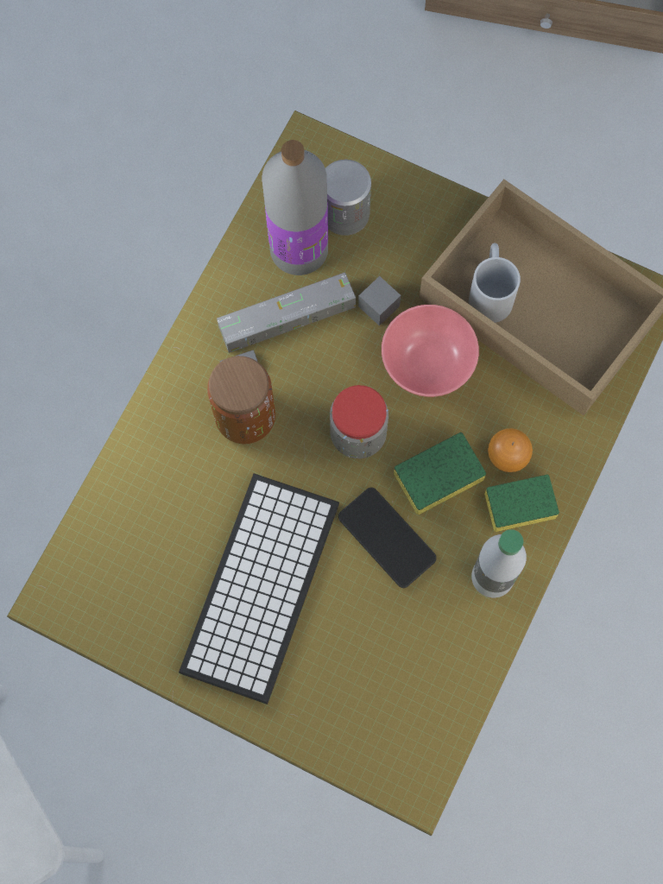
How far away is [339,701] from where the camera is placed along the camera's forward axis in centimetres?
199.5

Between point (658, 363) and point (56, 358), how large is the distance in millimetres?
1304

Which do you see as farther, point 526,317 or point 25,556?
point 25,556

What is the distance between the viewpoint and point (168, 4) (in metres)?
3.395

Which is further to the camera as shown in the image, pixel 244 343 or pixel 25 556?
pixel 25 556

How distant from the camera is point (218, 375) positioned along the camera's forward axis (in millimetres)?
1975

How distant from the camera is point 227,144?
329.2cm

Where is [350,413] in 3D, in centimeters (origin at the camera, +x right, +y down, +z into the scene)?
(2.6, -3.9, 200.2)

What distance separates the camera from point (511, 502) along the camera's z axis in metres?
2.042

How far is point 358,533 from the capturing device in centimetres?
205.4

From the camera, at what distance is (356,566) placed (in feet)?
6.721

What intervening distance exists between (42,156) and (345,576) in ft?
5.384

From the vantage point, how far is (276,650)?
1.999 metres

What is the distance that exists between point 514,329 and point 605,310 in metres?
0.139

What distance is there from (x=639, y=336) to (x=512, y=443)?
0.242m

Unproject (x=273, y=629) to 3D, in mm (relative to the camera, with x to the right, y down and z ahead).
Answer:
(-81, 260, 2010)

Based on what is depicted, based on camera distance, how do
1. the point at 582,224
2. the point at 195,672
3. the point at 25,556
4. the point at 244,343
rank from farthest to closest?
the point at 582,224
the point at 25,556
the point at 244,343
the point at 195,672
